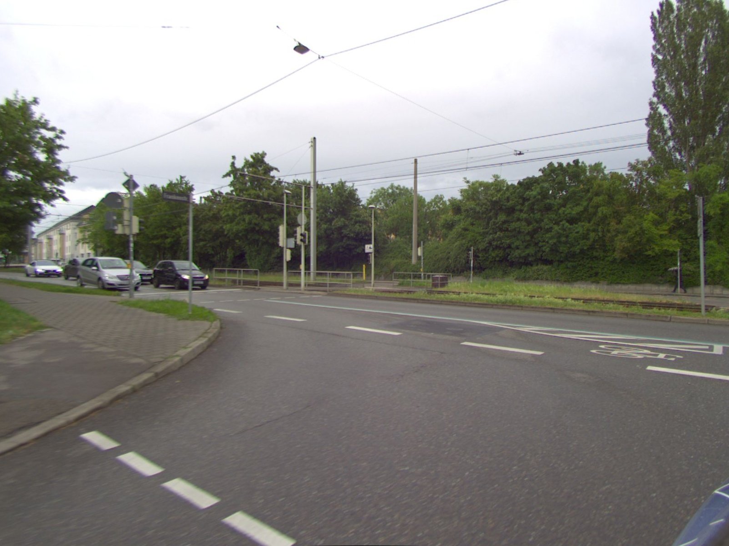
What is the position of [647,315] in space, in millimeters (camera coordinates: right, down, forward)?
(7707, 1123, 12331)

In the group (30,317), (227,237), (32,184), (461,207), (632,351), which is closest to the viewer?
(632,351)

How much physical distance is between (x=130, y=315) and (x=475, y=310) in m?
9.50

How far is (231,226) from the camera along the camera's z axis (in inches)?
1626

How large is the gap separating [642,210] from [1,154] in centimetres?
4360

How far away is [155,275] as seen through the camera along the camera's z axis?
82.4ft

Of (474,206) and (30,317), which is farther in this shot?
(474,206)

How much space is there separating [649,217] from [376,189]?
141ft

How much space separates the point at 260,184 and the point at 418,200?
21142 millimetres

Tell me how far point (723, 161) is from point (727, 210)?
4479 mm

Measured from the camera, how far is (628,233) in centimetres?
3306

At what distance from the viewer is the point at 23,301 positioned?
12253mm

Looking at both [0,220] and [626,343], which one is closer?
[626,343]

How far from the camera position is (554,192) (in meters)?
37.4

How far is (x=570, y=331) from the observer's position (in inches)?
386

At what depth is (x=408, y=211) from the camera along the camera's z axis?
56308 millimetres

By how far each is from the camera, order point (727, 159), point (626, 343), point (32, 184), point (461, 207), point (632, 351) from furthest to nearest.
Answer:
point (461, 207) → point (727, 159) → point (32, 184) → point (626, 343) → point (632, 351)

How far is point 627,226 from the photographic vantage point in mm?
34109

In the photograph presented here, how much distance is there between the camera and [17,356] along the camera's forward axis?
6222mm

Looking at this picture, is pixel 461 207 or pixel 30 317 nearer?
pixel 30 317

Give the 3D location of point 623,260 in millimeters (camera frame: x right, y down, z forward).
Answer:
(19939, -901, 34730)

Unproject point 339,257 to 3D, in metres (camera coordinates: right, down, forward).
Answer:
(-2.90, -1.71, 52.42)

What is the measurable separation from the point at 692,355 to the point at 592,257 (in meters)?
31.3
